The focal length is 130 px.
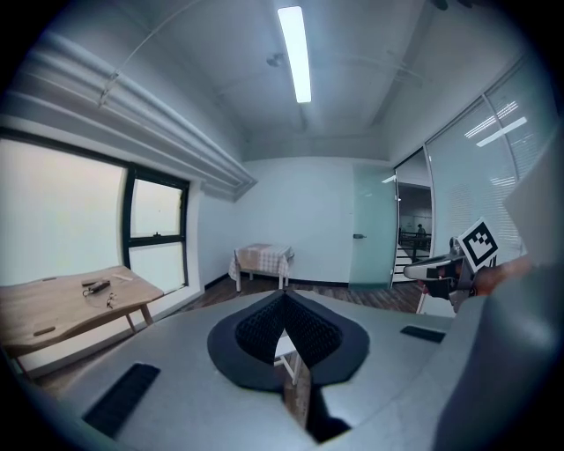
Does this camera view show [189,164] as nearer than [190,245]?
Yes

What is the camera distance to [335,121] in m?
2.401

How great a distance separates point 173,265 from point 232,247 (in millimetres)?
1244

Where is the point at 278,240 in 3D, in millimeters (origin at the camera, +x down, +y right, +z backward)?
(287, -130, -2543)

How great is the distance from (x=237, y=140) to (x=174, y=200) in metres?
1.745

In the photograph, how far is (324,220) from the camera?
2.402m

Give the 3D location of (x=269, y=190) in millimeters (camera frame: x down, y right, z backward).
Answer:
(-709, -329, -2604)

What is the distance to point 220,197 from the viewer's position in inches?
91.02

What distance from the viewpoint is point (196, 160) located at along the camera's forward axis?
5.110 feet

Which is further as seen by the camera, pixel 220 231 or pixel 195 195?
pixel 220 231

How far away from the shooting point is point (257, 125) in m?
2.523

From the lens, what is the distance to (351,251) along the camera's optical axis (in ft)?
7.563

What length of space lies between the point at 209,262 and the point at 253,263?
81.0cm

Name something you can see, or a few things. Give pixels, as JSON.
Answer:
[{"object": "white leg", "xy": [290, 369]}, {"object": "glass door", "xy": [372, 227]}]

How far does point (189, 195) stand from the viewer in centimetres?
178.5

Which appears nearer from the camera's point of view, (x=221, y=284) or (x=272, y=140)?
(x=221, y=284)

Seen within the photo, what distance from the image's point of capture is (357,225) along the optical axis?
2241 millimetres

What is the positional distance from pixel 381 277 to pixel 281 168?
288.8 centimetres
